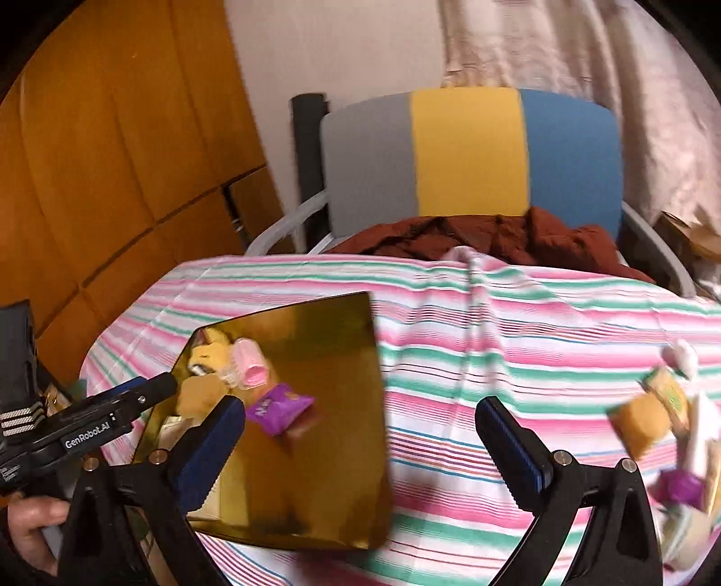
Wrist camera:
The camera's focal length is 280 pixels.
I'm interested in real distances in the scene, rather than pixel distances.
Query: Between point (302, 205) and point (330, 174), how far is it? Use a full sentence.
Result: Measured point to point, point (330, 174) and point (302, 205) are 175 millimeters apart.
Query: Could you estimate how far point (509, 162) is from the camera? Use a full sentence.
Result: The photo places point (509, 162) at a depth of 680 millimeters.
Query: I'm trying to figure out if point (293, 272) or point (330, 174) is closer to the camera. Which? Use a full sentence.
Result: Checking point (293, 272) against point (330, 174), the one with less depth is point (293, 272).
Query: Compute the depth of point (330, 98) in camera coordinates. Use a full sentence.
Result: Measured from the camera, point (330, 98) is 971 millimeters away.
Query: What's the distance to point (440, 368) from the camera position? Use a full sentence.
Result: The range from the camera to point (440, 368) is 286 millimeters.
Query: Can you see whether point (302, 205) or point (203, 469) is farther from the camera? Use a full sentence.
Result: Between point (302, 205) and point (203, 469), the object deeper in the scene is point (302, 205).
